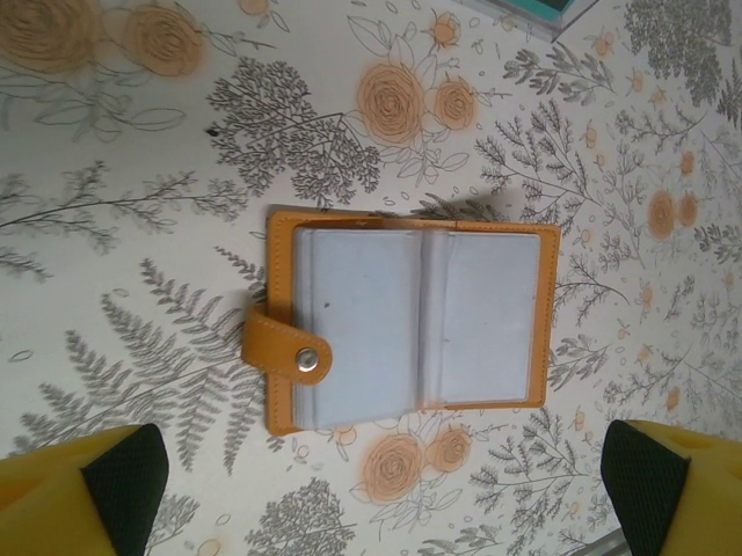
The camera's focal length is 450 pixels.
Depth estimate for the card holder near [452, 312], please. (Unit: centimeters)
=> 24.4
Width across the card holder near [452, 312], please. (Unit: centimeters)
=> 10.0
